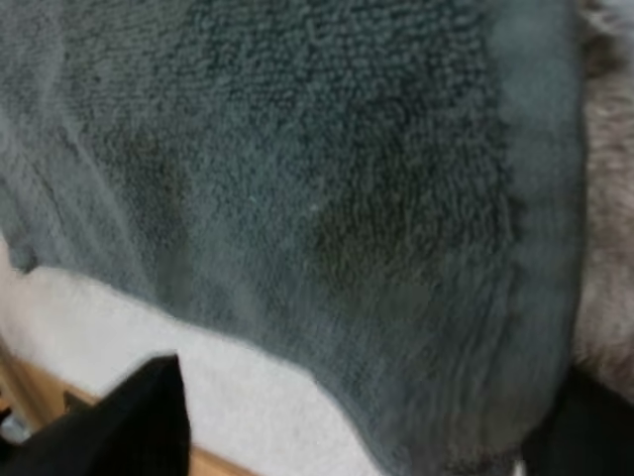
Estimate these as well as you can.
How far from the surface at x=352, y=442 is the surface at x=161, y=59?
roughly 118 millimetres
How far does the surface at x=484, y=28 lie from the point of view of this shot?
roughly 94 millimetres
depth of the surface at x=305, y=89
roughly 114 millimetres
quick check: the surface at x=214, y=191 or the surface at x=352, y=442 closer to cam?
the surface at x=214, y=191
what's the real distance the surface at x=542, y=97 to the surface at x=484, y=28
roughly 14 millimetres
